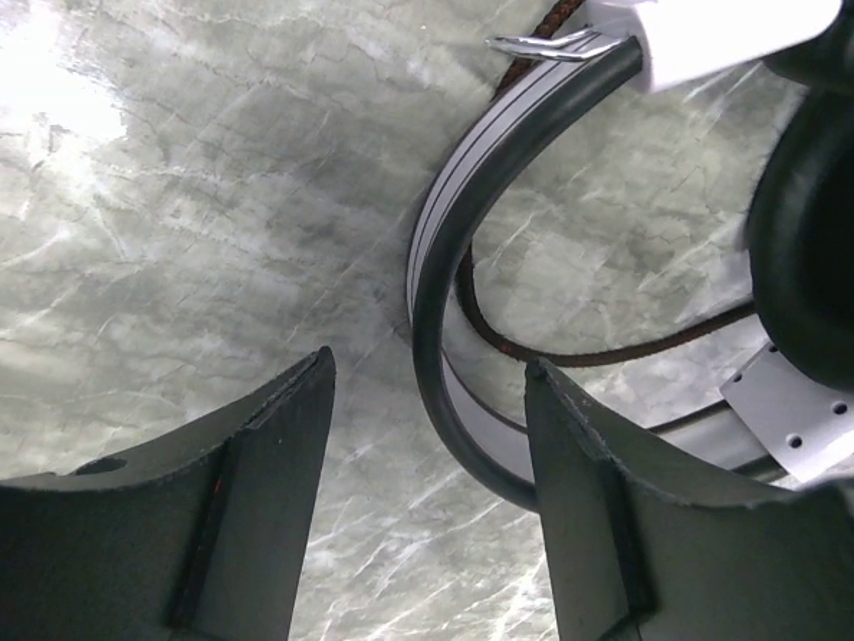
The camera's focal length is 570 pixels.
Suppose a hand presses on the camera-view right side of the headset @ (x=828, y=234) and shoves it sideways; will the headset @ (x=828, y=234) go away from the gripper or toward the gripper?
Toward the gripper

If the gripper is at the image centre, which way, left or right, must it move in the image to reach the headset @ (x=828, y=234)?
Right

